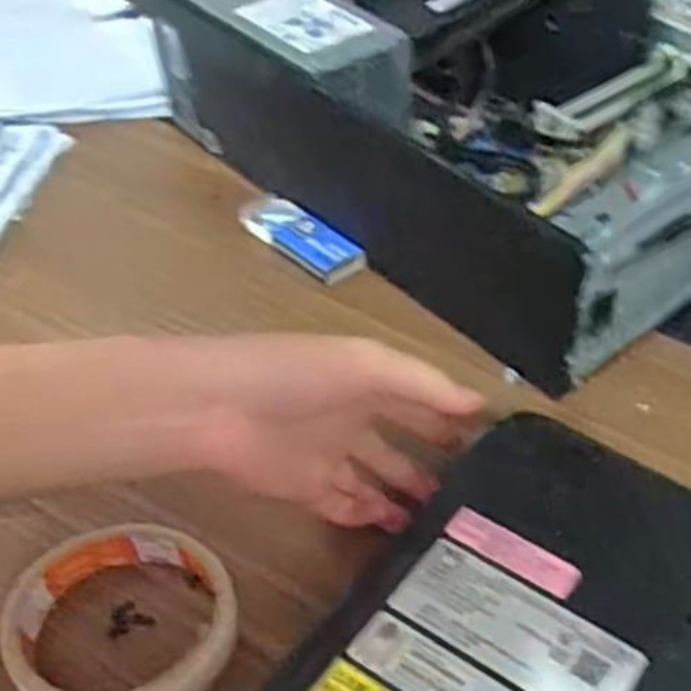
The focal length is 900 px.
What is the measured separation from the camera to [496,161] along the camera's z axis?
59.2cm

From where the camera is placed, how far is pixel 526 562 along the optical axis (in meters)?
0.36

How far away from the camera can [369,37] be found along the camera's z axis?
0.57 m

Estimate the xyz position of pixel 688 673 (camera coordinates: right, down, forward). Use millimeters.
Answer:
(131, 125, 317)

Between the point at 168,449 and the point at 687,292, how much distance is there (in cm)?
32.5

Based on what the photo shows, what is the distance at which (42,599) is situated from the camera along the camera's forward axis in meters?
0.39

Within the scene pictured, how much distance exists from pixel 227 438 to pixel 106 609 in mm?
117

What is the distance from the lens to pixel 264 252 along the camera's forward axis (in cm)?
58.6

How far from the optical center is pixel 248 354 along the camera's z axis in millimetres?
330

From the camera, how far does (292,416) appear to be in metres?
0.34

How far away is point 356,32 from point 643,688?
0.42 metres

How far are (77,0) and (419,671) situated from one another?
72.5 cm

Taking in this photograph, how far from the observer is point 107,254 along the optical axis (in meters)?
0.60

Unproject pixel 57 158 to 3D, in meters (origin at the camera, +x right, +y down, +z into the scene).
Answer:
(-0.190, -0.122, 0.668)

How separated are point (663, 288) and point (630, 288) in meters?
0.03

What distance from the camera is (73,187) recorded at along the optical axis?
0.63 metres

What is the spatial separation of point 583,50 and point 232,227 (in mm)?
289

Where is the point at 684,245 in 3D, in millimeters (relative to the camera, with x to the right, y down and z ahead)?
(194, -57, 500)
